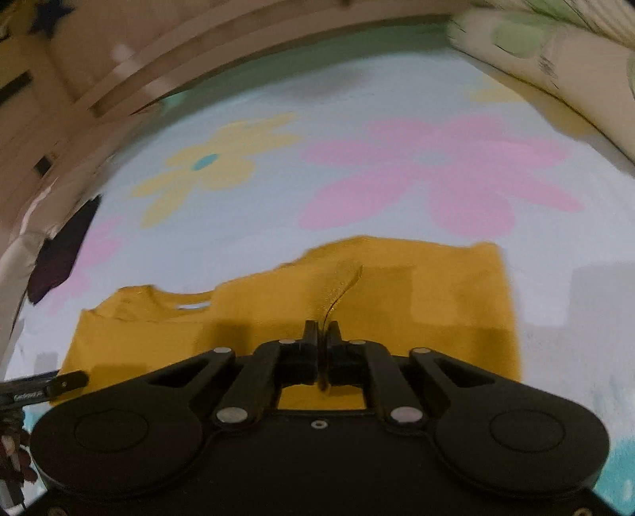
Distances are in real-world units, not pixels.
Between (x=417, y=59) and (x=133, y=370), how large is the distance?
0.616 m

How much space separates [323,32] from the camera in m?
0.619

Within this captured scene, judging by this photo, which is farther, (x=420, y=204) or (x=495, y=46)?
(x=495, y=46)

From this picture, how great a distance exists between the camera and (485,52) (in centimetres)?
34.7

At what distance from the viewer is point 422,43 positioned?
0.481 m

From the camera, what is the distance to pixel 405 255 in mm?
196

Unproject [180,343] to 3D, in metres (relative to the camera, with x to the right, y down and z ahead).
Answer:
(-0.102, 0.056, 0.187)

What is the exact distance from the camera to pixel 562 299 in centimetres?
14.4

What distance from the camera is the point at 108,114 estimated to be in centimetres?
70.3

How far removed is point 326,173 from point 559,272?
0.225 m

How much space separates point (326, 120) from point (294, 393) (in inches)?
13.04

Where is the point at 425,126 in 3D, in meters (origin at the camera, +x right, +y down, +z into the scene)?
(0.113, -0.154, 0.289)

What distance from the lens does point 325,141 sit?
1.060 ft

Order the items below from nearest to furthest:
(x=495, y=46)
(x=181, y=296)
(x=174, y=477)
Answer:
(x=174, y=477) → (x=181, y=296) → (x=495, y=46)

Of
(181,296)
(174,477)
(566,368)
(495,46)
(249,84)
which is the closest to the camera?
(174,477)

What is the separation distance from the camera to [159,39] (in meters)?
0.552

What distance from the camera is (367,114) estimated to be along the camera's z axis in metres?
0.338

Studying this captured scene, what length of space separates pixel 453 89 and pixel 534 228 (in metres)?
0.268

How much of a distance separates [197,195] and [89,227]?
12.08 inches

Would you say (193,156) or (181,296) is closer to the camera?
(181,296)

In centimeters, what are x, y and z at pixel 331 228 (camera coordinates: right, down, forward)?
(0.6, -3.0, 23.7)

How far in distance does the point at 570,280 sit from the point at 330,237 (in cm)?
18.5

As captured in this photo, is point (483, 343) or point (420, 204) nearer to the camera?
point (483, 343)
